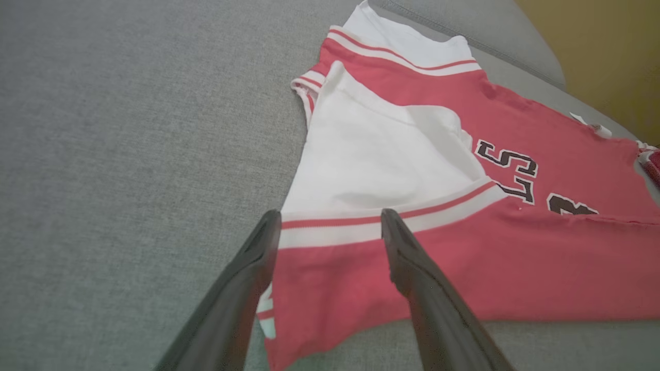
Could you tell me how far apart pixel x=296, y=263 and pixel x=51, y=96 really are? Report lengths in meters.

0.161

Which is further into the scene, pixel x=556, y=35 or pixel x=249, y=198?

pixel x=556, y=35

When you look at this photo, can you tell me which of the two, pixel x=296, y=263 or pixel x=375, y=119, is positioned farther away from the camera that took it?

pixel x=375, y=119

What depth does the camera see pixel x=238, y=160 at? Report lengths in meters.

0.142

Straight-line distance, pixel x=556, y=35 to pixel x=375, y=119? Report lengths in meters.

0.925

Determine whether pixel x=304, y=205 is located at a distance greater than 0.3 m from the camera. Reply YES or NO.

NO

